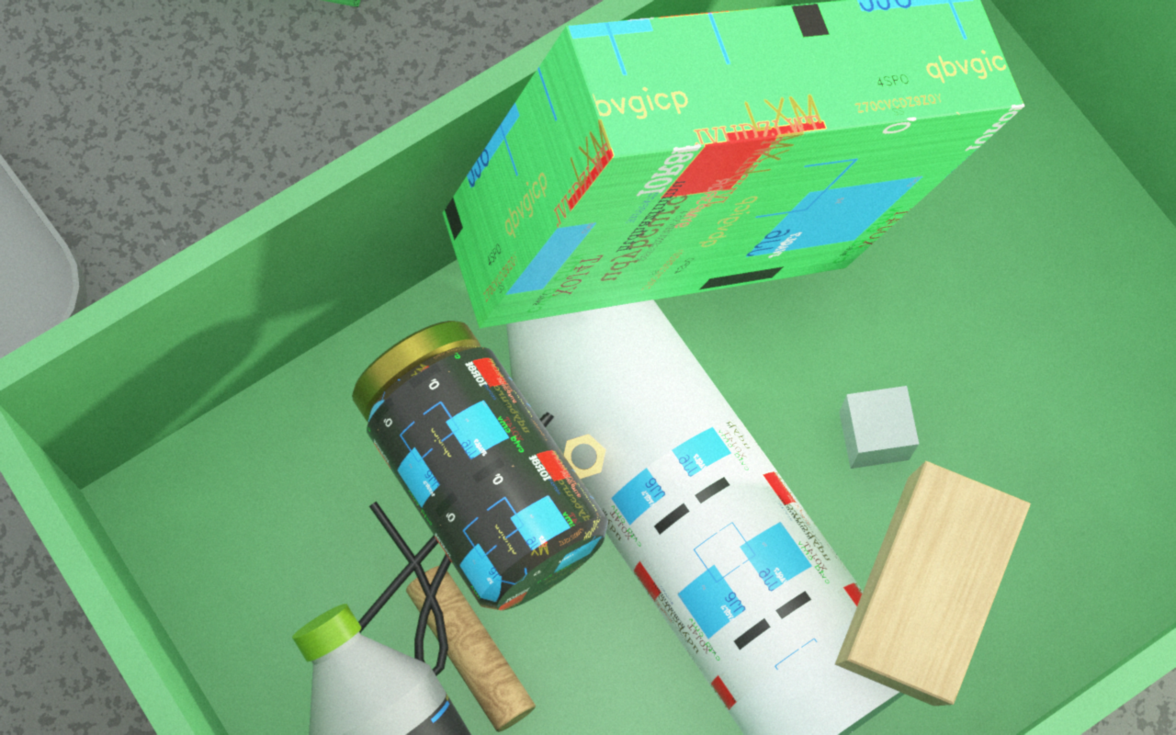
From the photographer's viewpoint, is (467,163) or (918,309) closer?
(467,163)

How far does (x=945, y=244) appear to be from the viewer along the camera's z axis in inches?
42.79

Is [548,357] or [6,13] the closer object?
[548,357]

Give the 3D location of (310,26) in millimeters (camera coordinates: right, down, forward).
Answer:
(-158, -194, 1129)

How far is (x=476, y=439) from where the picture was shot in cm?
90.7

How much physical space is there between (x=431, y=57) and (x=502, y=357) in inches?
7.29

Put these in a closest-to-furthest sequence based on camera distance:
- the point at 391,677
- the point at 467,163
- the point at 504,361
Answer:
1. the point at 391,677
2. the point at 467,163
3. the point at 504,361

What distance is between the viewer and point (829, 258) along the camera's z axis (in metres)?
1.022

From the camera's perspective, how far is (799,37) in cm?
86.6

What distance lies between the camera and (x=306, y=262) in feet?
3.163

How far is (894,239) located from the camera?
108.8cm

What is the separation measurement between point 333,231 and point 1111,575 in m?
0.437

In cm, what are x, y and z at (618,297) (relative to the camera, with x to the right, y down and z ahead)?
(1.5, -3.5, 97.4)

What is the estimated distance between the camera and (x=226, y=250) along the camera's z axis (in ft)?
2.967

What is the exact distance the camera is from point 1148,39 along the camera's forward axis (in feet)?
3.300

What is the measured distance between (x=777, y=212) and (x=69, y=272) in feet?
1.313

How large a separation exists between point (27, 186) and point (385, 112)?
20.2cm
